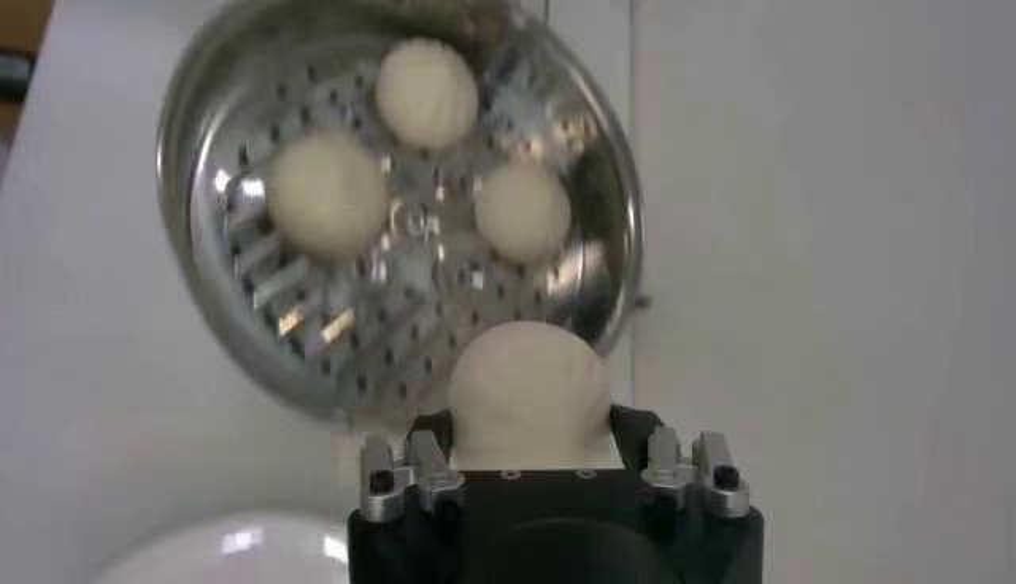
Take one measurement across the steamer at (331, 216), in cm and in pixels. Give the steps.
Real size ≈ 28.6 cm
Edges: (162, 216), (642, 216)
Size in pixels = 642 − 162 = 480 px
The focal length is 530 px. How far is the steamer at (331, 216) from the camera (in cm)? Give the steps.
Distance from the camera = focal length × real size / size in pixels = 530 × 28.6 / 480 = 31.6 cm
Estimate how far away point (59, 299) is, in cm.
40.1
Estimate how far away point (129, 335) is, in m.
0.415
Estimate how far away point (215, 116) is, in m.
0.320
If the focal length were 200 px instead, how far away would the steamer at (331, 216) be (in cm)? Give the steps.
Distance from the camera = focal length × real size / size in pixels = 200 × 28.6 / 480 = 11.9 cm
